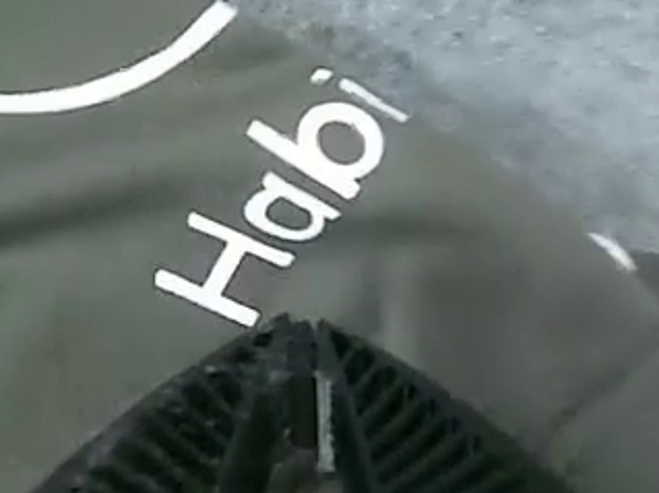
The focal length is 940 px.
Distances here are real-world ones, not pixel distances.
- What's the straight distance from the point at (x=108, y=116) over to the point at (x=284, y=21)? No need to be exact. Tell me briefly.
- Best guess: 4 cm.
- How far does the camera sit from the point at (x=108, y=116)? No need to be exact. Answer in a sentence.
- That's 16 cm.
- The point at (x=284, y=21) — depth? No need to be exact. Answer in a sentence.
- The depth is 17 cm.
